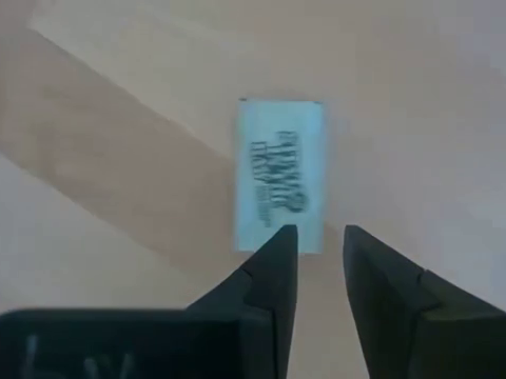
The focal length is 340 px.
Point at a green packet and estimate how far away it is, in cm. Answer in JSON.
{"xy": [279, 173], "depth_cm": 13.8}
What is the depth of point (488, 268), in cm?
13.8
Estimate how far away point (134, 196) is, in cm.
13.7
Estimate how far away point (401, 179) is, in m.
0.138
